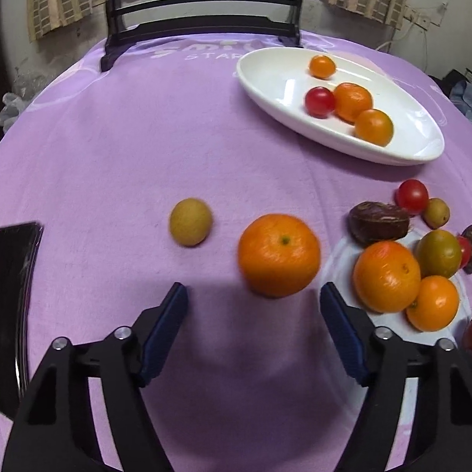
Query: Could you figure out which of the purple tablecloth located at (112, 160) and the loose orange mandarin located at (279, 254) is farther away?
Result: The purple tablecloth is further.
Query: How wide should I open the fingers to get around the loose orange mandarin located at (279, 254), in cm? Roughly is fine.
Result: Best guess: 4 cm.
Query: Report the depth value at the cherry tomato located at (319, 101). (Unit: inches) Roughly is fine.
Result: 8 in or so.
